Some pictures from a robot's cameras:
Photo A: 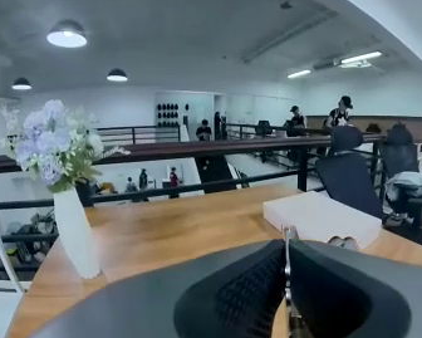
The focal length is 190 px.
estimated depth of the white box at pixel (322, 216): 19.7 inches
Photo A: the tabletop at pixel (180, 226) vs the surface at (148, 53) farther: The surface at (148, 53)
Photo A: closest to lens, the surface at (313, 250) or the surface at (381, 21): The surface at (313, 250)
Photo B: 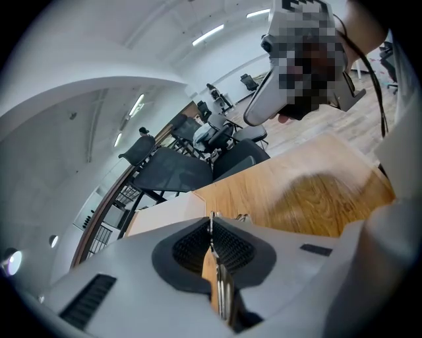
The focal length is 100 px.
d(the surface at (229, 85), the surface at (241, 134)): 162.8 inches
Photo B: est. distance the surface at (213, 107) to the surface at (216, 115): 153.9 inches
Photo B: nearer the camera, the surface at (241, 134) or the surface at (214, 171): The surface at (214, 171)
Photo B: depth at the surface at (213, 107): 170.6 inches
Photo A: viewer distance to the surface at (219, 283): 2.9 inches
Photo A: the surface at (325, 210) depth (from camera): 20.9 inches
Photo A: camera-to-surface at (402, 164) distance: 48.9 inches
